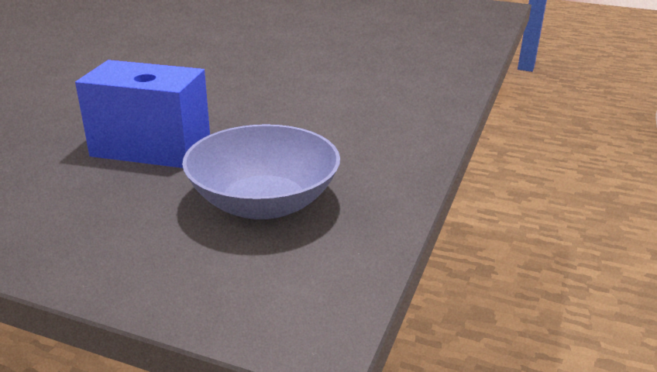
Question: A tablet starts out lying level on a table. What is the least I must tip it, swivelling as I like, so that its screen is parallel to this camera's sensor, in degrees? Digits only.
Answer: 59

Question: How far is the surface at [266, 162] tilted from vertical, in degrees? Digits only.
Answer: 45

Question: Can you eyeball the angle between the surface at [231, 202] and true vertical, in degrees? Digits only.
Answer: 25

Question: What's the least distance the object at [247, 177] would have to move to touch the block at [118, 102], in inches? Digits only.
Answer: 1.1

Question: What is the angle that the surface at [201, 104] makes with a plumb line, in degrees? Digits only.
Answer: 0

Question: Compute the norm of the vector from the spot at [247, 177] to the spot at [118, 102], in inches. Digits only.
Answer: 5.2

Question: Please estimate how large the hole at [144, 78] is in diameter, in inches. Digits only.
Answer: 0.8

